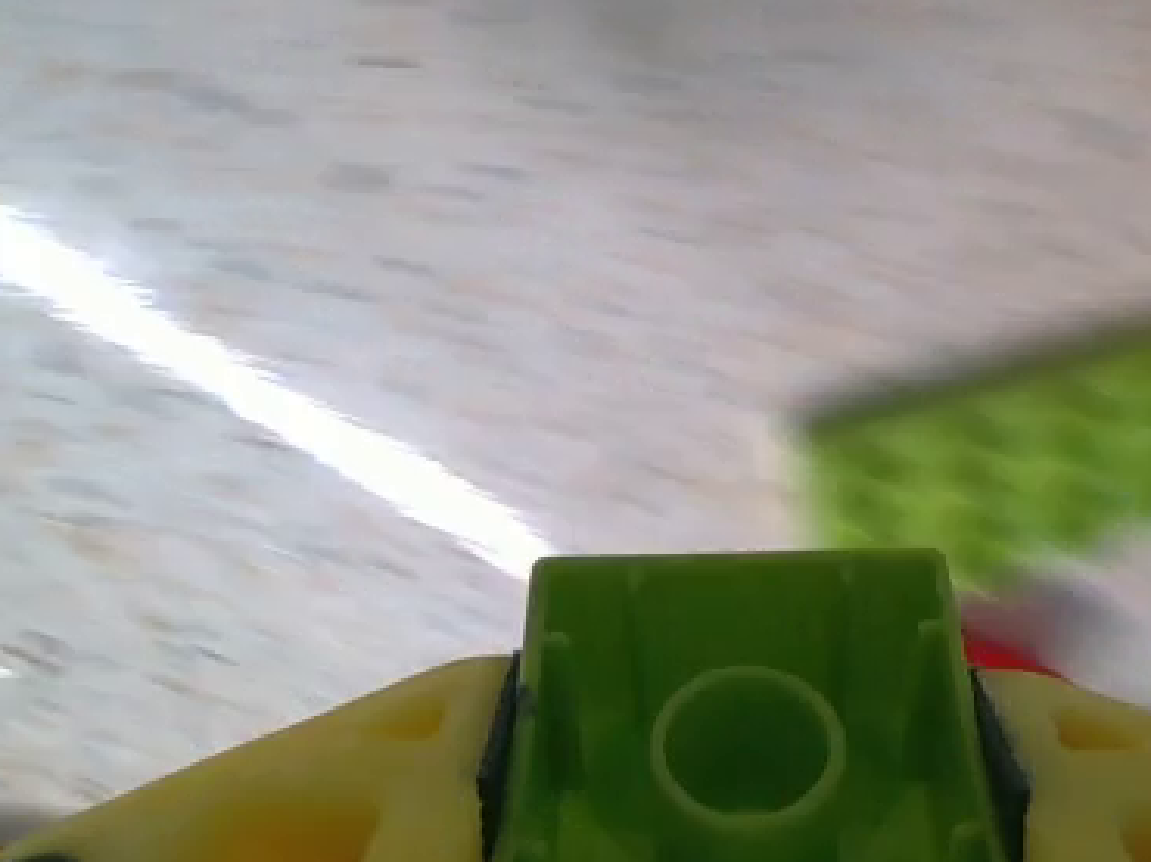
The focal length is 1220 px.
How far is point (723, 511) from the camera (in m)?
0.176
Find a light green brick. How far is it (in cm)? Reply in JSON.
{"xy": [745, 791], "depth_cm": 9.3}
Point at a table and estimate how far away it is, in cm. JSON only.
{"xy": [209, 14], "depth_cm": 12.9}
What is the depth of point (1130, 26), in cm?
15.8
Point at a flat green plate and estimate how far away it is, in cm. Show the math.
Pixel: (1012, 452)
Opposite edges: (987, 360), (1041, 565)
Span in the image = √((1041 − 987)² + (565 − 360)²) = 212 px
Real span ≈ 3.2 cm
Depth = focal length × real span / span in the image = 1220 × 3.2 / 212 = 18.4 cm
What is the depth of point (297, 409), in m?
0.152
